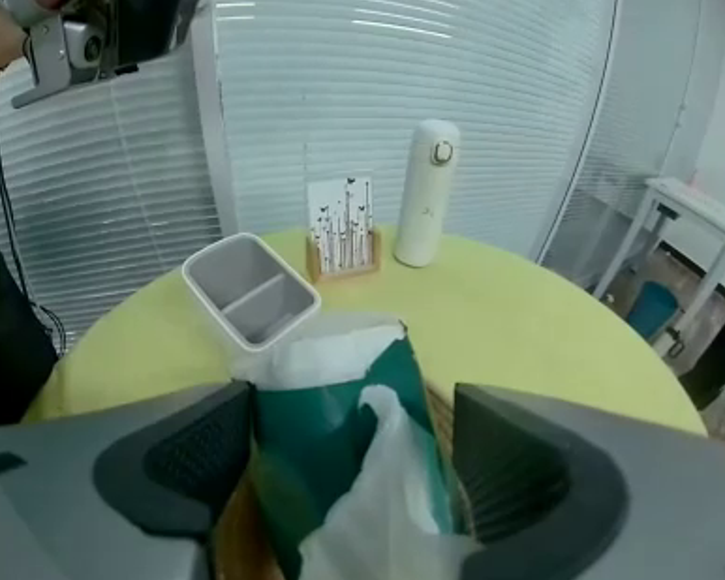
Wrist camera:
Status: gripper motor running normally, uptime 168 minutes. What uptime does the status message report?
The status message reports an uptime of 168 minutes.
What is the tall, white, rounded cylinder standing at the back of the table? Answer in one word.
Bottle
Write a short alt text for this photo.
A gripper's view of a round yellow-green table holding a divided container, a card in a wooden stand and a white bottle, with window blinds behind.
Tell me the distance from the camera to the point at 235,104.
38.8cm
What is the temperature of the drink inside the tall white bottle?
The photo can't show the temperature of anything inside the bottle.
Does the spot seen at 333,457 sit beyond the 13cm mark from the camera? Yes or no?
no
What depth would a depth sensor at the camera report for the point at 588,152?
79.6cm
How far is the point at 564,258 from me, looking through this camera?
123.2cm
